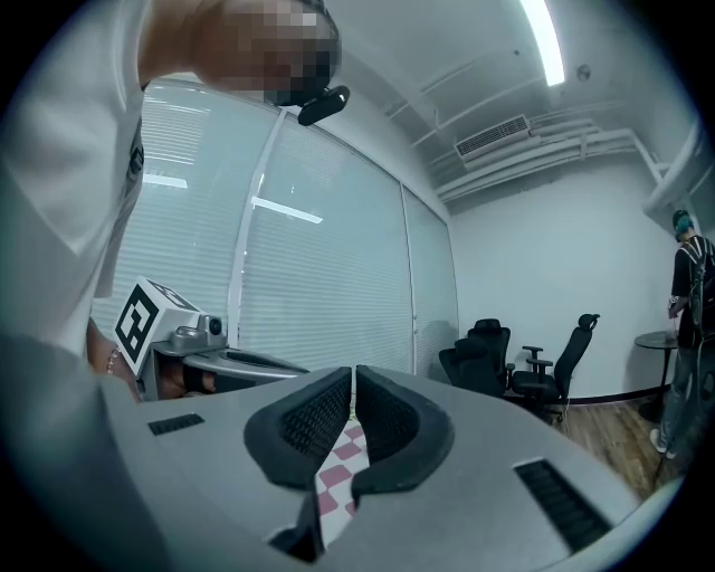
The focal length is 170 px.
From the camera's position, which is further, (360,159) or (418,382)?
(360,159)

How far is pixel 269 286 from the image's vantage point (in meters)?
0.592

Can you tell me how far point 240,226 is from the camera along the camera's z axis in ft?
1.776

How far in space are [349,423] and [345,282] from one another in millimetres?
644

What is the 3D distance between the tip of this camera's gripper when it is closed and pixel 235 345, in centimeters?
57.1

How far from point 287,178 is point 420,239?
118.2 cm

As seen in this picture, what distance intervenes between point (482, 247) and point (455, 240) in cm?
38.2

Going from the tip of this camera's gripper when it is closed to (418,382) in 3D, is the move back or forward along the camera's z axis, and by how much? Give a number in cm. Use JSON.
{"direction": "back", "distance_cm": 2.8}

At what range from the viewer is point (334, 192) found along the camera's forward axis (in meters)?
0.869

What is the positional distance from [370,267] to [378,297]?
181 millimetres

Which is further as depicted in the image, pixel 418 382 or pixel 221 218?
pixel 221 218

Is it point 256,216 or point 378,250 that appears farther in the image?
point 378,250

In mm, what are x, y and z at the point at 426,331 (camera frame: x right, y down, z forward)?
(557, 405, 1292)

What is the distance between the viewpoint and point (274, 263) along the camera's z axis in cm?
61.6

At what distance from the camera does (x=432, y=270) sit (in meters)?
1.530

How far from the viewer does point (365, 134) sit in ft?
3.865

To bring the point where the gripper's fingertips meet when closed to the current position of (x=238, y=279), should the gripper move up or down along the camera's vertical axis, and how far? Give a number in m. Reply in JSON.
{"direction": "up", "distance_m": 0.060}

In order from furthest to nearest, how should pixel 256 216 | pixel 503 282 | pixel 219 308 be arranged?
pixel 503 282
pixel 256 216
pixel 219 308

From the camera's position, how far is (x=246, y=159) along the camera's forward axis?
1.860 feet

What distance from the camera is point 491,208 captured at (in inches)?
71.34

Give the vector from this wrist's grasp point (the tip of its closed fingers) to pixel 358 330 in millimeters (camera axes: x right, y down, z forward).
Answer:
(7, 193, 731)

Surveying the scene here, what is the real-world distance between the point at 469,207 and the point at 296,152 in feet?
7.736

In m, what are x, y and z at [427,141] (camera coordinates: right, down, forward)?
(0.928, -1.886, 1.771)

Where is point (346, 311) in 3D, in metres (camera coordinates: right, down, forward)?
(-0.055, 0.143, 0.813)

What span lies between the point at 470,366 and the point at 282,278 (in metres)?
1.496

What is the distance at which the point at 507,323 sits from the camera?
1568 mm

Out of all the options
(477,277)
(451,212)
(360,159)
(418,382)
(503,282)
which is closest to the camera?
(418,382)
